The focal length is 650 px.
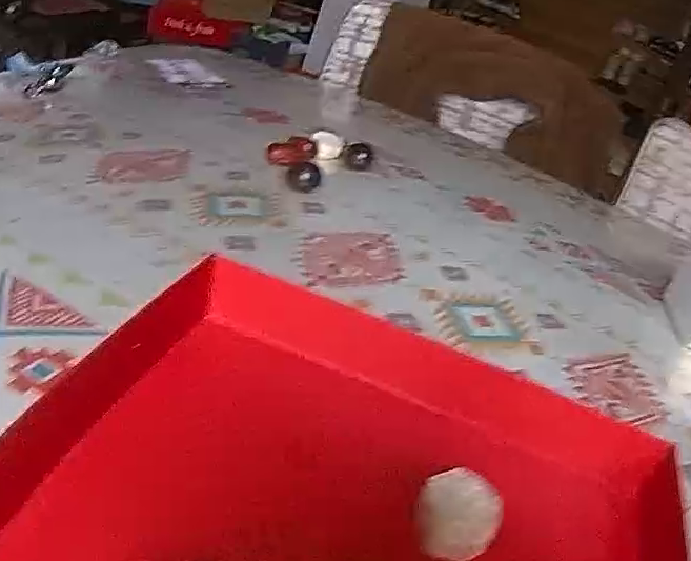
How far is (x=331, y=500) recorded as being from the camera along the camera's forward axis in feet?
0.763

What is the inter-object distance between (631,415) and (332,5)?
2.630 m

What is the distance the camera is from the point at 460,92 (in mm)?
969

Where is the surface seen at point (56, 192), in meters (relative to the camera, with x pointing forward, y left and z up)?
(0.410, 0.196, 0.069)

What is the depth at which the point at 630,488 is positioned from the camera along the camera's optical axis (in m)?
0.274

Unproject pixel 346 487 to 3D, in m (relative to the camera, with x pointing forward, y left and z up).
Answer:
(0.240, 0.000, -0.079)

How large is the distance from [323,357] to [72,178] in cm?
25.3

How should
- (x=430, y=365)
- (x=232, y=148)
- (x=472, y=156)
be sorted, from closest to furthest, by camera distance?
(x=430, y=365), (x=232, y=148), (x=472, y=156)

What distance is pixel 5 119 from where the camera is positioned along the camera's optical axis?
1.705 ft

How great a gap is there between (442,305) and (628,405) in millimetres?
129

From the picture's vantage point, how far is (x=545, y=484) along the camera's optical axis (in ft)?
0.879

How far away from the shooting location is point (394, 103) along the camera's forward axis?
1001 mm

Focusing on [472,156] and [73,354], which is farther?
[472,156]

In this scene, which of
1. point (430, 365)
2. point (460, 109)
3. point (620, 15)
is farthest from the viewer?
point (620, 15)

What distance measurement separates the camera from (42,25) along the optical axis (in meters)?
2.849

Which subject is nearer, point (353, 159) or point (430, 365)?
point (430, 365)

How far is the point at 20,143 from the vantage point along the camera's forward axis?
47.5 centimetres

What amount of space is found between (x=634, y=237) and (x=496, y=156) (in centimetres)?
19.9

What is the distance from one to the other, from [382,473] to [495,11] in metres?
3.896

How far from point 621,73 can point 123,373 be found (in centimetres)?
356.6

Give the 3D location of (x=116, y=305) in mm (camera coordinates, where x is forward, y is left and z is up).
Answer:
(314, 116, -8)

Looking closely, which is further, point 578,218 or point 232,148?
point 578,218

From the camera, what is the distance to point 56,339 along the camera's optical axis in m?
0.282
